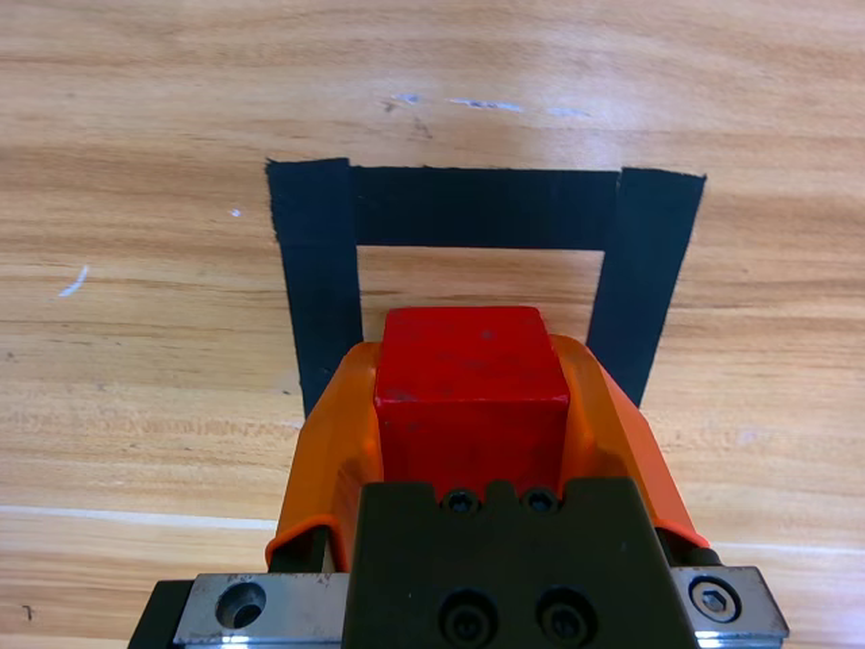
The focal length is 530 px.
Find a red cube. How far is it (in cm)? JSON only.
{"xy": [469, 394], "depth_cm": 10.8}
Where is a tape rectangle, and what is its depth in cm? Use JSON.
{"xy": [316, 272], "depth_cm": 14.0}
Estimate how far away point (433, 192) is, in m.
0.127
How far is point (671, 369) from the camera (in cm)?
15.0
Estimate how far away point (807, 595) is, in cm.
20.3
